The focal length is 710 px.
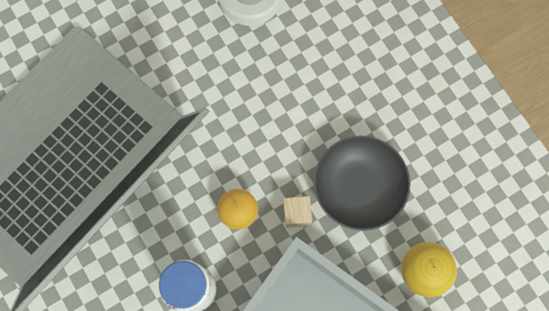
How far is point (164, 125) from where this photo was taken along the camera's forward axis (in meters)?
1.099

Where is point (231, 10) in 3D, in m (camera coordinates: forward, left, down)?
(1.119, 0.067, -0.227)

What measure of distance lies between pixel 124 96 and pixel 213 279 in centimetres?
31.9

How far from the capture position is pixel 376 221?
1057mm

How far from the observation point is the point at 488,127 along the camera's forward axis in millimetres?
1110

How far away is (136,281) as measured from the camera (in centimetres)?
105.6

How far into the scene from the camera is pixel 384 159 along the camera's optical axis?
108.3cm

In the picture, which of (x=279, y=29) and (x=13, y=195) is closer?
(x=13, y=195)

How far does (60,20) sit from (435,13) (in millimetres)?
608

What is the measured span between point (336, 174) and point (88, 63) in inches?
16.81

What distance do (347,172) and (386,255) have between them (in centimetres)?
13.7

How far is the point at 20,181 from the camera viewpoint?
3.534 feet

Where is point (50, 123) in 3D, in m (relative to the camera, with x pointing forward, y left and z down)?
(1.099, 0.348, -0.049)

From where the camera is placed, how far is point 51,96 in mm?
1109

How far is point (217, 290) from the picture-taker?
1.052m

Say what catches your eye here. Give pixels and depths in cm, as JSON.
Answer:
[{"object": "bowl", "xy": [361, 182], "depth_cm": 108.6}, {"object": "jar", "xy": [187, 286], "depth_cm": 91.4}, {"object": "laptop", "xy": [59, 160], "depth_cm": 108.5}, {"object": "block", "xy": [297, 212], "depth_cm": 104.1}]
